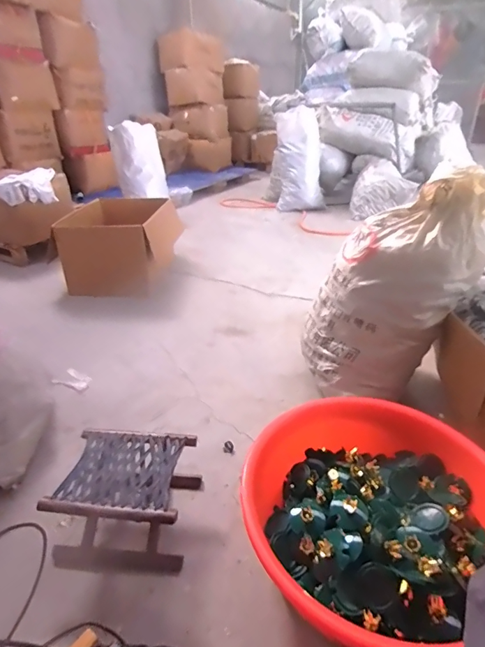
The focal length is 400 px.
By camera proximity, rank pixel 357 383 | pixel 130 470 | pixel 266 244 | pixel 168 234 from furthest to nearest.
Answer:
1. pixel 266 244
2. pixel 168 234
3. pixel 357 383
4. pixel 130 470

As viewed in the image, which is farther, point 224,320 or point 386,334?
point 224,320

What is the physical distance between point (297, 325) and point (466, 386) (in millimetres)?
767

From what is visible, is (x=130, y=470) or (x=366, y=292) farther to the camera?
(x=366, y=292)

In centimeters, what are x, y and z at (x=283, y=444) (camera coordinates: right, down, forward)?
(10.5, 30.7, 101.2)

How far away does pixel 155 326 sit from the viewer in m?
1.76

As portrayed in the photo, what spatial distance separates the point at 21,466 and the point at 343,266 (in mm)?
1067

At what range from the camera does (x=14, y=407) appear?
3.625 feet

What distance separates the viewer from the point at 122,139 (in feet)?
8.51

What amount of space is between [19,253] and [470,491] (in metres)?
2.45

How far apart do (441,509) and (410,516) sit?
0.07 m

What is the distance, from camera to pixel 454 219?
1.02 m

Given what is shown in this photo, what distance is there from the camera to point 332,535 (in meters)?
0.81

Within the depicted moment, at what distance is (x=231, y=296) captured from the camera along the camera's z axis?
1.81 m

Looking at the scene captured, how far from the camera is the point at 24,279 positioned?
216.9 cm

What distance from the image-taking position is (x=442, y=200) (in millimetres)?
1031

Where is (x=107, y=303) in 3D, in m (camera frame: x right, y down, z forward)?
(-0.647, -0.099, 1.899)

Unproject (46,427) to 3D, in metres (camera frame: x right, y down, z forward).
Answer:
(-0.576, 0.305, 1.174)

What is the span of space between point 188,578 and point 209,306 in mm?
1111

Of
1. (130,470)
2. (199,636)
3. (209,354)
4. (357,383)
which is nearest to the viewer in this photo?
(199,636)

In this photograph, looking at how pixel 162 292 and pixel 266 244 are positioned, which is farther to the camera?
pixel 266 244

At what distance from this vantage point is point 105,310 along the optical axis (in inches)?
73.74

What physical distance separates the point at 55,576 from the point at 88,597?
87mm
